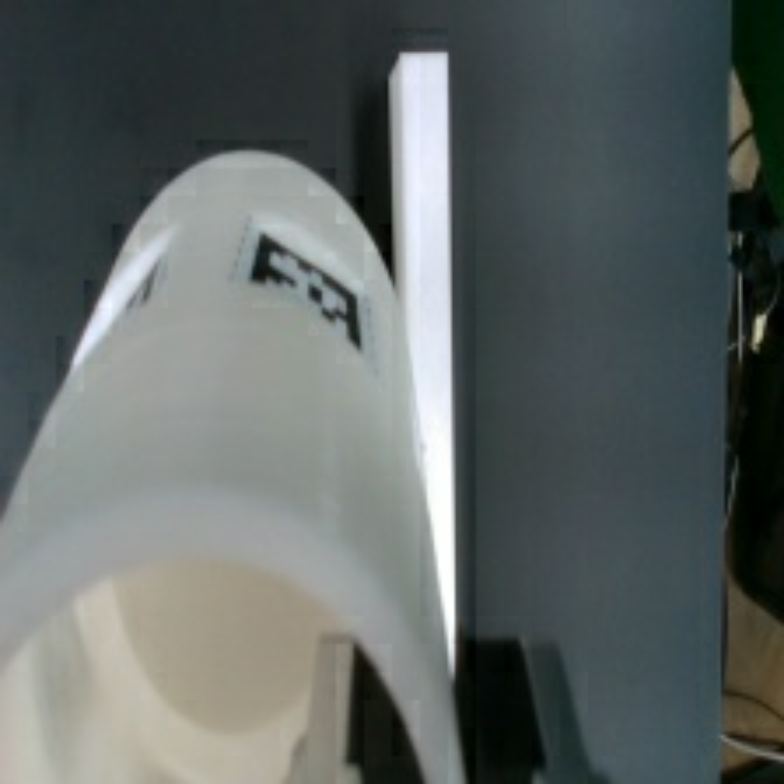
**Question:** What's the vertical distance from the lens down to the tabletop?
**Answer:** 26.5 cm

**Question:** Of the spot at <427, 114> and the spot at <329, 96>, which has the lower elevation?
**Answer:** the spot at <329, 96>

